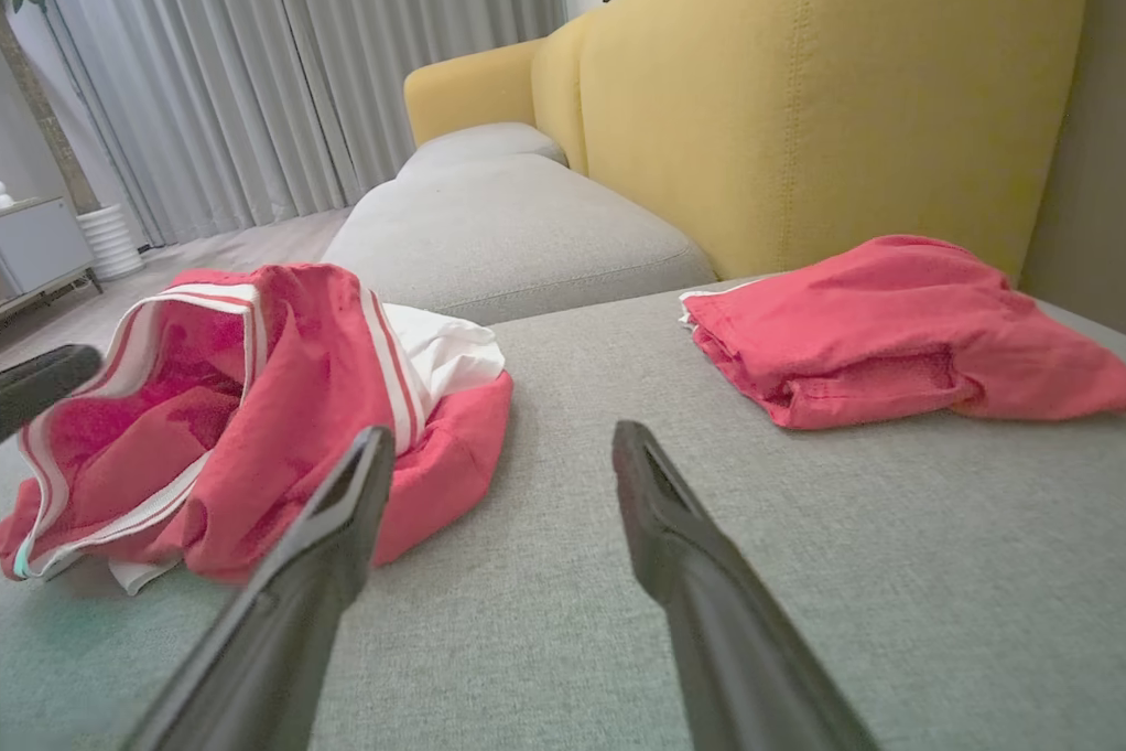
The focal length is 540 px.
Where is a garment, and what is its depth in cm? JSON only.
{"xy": [267, 361], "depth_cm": 23.1}
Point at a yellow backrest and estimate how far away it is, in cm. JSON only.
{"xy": [825, 93], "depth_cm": 50.4}
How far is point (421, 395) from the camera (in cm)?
25.8
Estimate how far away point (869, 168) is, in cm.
53.0
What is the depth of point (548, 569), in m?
0.209
